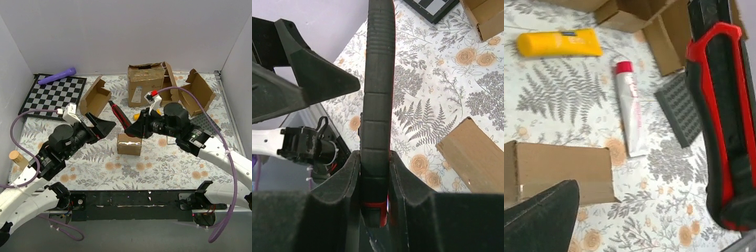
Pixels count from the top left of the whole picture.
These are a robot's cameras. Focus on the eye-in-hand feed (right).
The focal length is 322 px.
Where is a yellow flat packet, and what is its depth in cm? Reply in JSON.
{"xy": [559, 42], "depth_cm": 43.2}
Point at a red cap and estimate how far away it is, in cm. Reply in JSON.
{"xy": [624, 67], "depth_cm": 53.5}
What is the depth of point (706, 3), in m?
0.146
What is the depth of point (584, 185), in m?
0.322
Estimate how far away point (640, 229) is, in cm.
51.7
